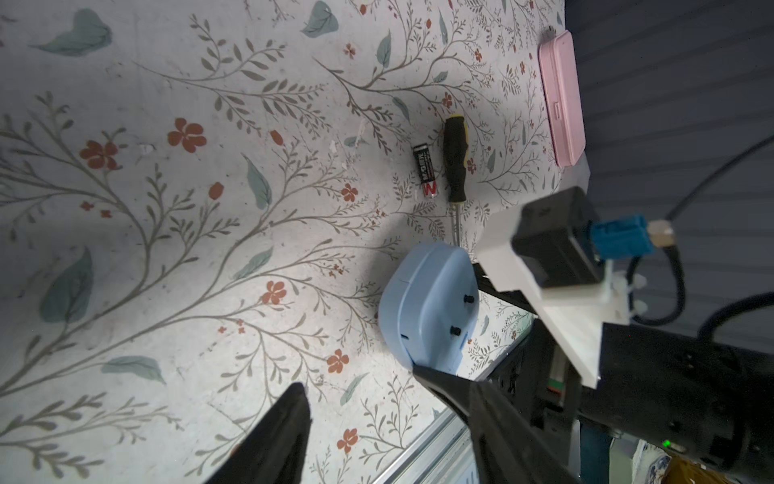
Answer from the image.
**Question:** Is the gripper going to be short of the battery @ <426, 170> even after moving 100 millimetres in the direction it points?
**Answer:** Yes.

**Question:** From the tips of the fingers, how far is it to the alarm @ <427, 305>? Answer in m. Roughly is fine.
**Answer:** It's 0.09 metres.

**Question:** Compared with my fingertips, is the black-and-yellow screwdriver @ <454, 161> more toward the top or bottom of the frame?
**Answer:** The black-and-yellow screwdriver @ <454, 161> is closer to the top edge than the fingertips.

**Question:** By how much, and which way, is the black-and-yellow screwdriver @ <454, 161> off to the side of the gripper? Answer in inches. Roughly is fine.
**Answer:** Close to 3 inches to the right.

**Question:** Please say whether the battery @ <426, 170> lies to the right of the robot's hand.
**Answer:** Yes.

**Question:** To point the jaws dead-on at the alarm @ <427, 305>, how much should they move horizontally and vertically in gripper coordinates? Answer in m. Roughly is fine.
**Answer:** Aligning the claw with the alarm @ <427, 305> in the gripper's own frame takes 0.03 metres to the right and 0.03 metres down.

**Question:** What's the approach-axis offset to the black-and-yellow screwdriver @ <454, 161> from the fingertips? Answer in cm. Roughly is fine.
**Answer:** Estimated 22 centimetres.

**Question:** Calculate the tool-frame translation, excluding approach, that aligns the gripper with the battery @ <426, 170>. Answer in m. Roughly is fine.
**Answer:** Go 0.04 metres to the right and 0.03 metres up.

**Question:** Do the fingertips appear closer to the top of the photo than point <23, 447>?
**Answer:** Yes.

